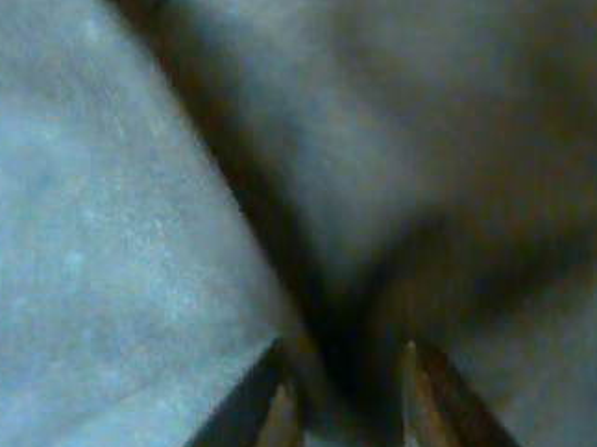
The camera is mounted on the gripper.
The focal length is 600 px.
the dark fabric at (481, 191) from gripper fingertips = 5.3 cm.
